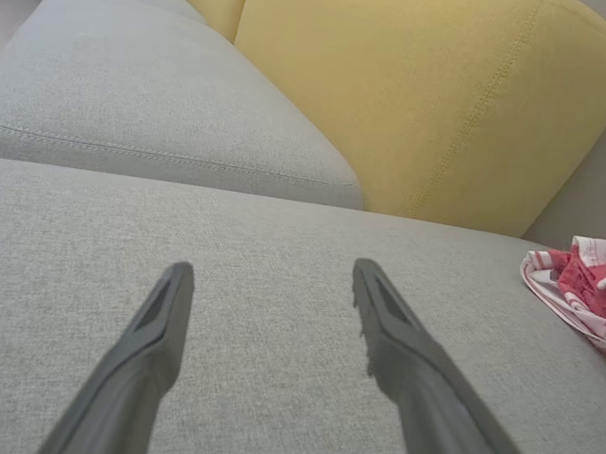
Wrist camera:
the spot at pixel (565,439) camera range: 9.4 inches.
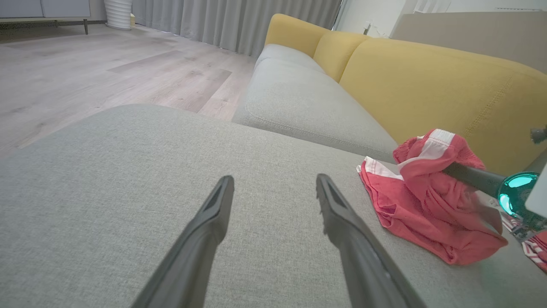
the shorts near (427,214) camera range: 10.4 inches.
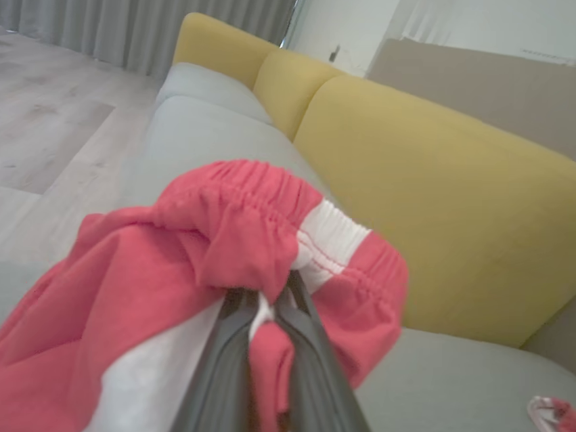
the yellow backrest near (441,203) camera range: 28.1 inches.
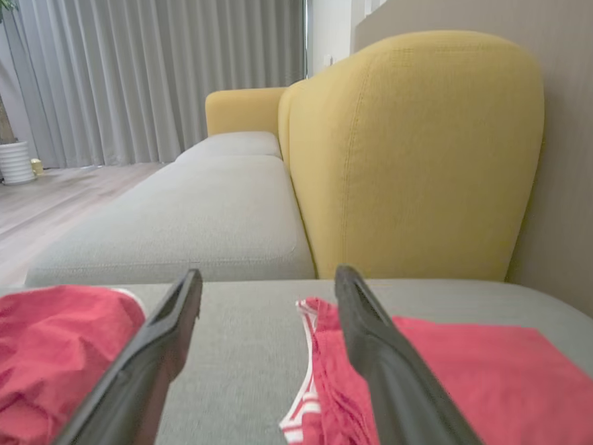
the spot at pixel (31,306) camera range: 10.6 inches.
